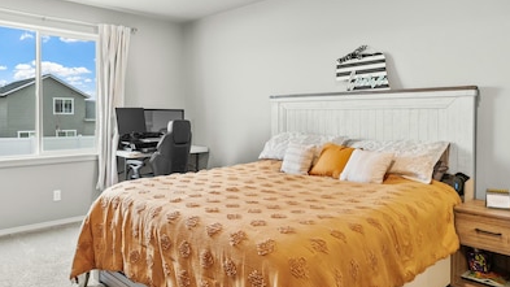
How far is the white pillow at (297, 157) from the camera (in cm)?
336.3
